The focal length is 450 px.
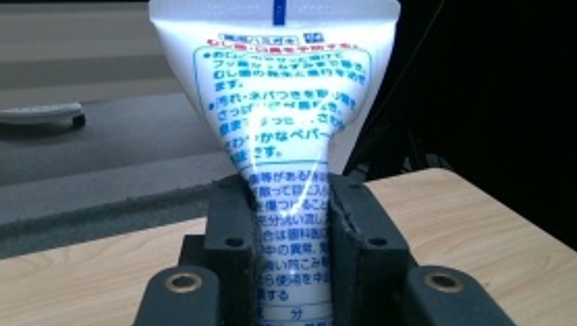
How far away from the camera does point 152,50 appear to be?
1.378 metres

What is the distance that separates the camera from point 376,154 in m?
1.550

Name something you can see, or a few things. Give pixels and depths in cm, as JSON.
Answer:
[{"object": "tube", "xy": [287, 146], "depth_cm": 9.6}]

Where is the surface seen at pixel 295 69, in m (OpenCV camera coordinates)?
(0.001, -0.020, 0.099)

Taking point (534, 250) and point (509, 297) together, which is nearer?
point (509, 297)

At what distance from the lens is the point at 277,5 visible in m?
0.104

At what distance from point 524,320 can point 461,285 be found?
0.389 m

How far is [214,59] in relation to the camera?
0.099m

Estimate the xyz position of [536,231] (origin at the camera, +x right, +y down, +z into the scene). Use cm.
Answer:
(27.2, 7.7, 52.5)

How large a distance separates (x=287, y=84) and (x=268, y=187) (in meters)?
0.023

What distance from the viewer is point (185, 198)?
157.8cm

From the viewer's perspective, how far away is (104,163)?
1689 millimetres

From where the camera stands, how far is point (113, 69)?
1.343 metres

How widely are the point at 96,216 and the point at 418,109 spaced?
111.5cm

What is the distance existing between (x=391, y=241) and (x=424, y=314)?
0.016 metres

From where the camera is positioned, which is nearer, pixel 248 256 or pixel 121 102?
pixel 248 256

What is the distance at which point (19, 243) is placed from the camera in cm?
124.0
